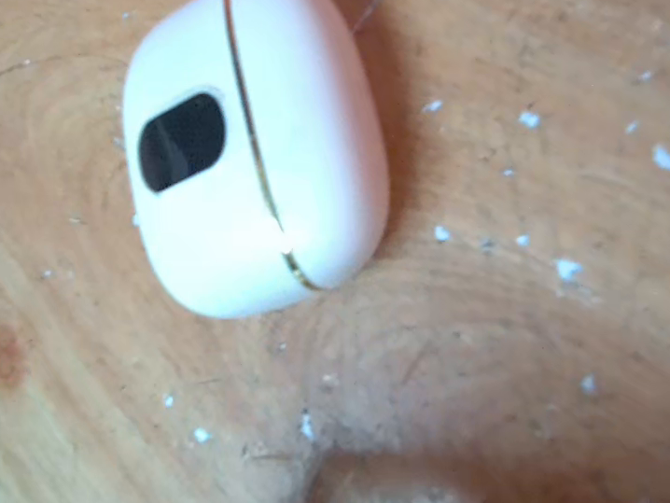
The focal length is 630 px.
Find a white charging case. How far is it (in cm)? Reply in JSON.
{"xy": [249, 112], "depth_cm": 9.9}
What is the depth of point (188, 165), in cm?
10.3
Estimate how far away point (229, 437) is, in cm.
12.0
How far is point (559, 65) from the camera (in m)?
0.10
